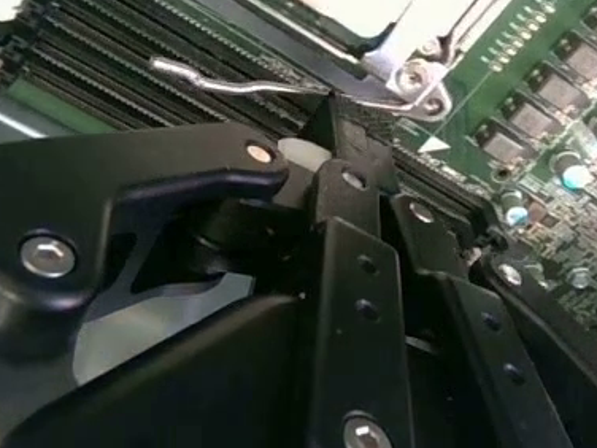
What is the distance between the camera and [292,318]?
0.087m

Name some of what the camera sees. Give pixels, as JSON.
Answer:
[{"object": "thin wire socket lever", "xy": [175, 70]}]

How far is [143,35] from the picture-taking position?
0.160 m

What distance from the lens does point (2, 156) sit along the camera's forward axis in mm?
82

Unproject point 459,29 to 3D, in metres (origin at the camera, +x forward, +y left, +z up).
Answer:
(0.155, -0.041, 0.049)

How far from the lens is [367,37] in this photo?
154mm

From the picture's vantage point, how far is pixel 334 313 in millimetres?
81

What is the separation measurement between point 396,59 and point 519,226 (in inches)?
2.95

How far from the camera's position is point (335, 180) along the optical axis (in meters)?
0.119

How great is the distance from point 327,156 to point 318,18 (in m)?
0.042

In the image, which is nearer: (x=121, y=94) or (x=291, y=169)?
(x=291, y=169)

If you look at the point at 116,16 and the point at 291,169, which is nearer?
the point at 291,169

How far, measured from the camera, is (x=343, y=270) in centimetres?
9.0

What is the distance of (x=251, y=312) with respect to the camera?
8.6cm

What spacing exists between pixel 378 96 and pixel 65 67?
0.278 feet

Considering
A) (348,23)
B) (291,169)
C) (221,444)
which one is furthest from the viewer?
(348,23)

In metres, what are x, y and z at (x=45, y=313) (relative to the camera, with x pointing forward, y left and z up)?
(0.069, 0.027, -0.010)

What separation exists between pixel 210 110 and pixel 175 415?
119mm
